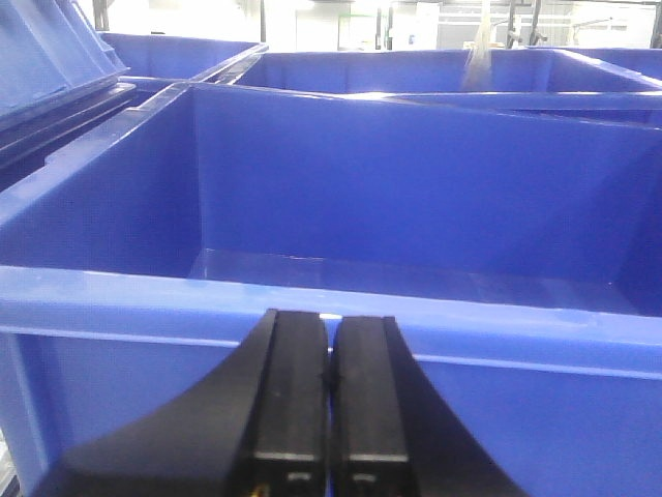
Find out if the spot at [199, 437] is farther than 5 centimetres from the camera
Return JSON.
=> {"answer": true}
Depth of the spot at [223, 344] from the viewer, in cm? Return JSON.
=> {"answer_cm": 15.9}
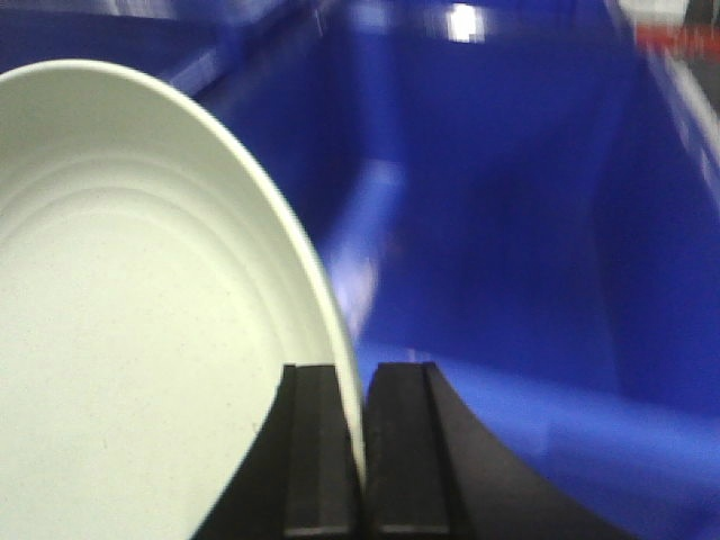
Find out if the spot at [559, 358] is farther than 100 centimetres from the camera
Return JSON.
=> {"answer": false}
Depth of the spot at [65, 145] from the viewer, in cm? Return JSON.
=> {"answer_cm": 16.8}
